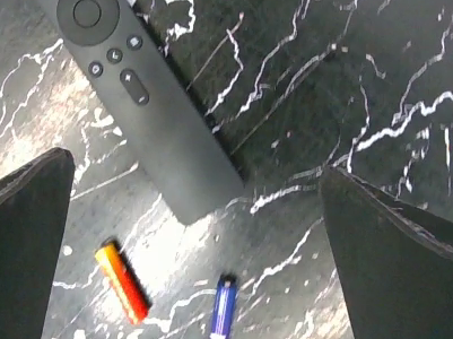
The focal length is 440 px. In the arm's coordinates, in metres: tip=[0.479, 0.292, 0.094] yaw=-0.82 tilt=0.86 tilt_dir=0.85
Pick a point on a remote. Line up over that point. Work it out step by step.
Remote: pixel (180, 155)
Spot straight below the gripper: (212, 158)
Gap right in the image ≈ -0.016 m
Gap up in the image ≈ 0.002 m
Image right, in the arm's axes = (cos(yaw), sin(yaw)) = (cos(-0.82), sin(-0.82)) = (0.682, -0.731)
Image up, in the arm's axes = (-sin(yaw), cos(yaw)) = (0.731, 0.682)
Move = gap right × image right + gap up × image up = -0.016 × (0.682, -0.731) + 0.002 × (0.731, 0.682) = (-0.009, 0.013) m
Goal = tip + move = (0.479, 0.292) + (-0.009, 0.013) = (0.470, 0.305) m
Length of the move = √((-0.009)² + 0.013²) = 0.016 m
Lined up before the move (within 0.02 m)? 0.016 < 0.02, so yes
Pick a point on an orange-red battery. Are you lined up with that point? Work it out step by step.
Orange-red battery: pixel (122, 280)
Spot straight below the gripper: (212, 158)
Gap right in the image ≈ -0.049 m
Gap up in the image ≈ -0.064 m
Image right, in the arm's axes = (cos(yaw), sin(yaw)) = (cos(-0.82), sin(-0.82)) = (0.682, -0.731)
Image up, in the arm's axes = (-sin(yaw), cos(yaw)) = (0.731, 0.682)
Move = gap right × image right + gap up × image up = -0.049 × (0.682, -0.731) + (-0.064) × (0.731, 0.682) = (-0.080, -0.008) m
Goal = tip + move = (0.479, 0.292) + (-0.080, -0.008) = (0.399, 0.284) m
Length of the move = √((-0.080)² + (-0.008)²) = 0.080 m
Lined up (within 0.02 m)? 0.080 ≥ 0.02, so no
